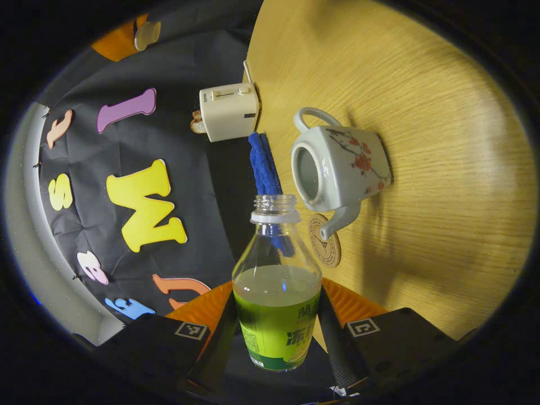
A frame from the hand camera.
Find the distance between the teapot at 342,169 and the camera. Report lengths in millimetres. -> It's about 84 mm away.
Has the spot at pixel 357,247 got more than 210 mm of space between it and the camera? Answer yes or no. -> No.
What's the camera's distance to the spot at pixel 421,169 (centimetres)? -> 7.6 cm or so.
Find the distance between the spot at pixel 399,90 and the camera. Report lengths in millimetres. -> Looks like 67 mm.
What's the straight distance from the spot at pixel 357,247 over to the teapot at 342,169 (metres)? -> They're about 0.113 m apart.
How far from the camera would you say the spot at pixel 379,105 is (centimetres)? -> Roughly 8.9 cm from the viewpoint.
